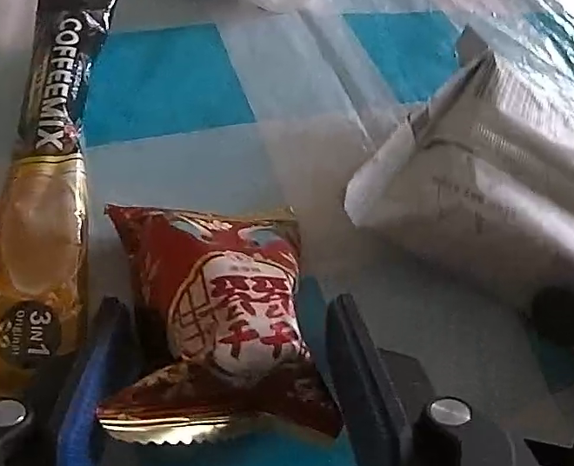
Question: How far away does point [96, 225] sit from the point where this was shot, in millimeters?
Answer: 141 millimeters

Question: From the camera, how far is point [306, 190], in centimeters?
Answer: 16.0 centimeters

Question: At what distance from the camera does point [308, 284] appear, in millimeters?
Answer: 143 millimeters

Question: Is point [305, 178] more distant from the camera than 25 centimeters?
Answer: no

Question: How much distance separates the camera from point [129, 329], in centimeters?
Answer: 11.4 centimeters

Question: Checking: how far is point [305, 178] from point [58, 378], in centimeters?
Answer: 9.8 centimeters

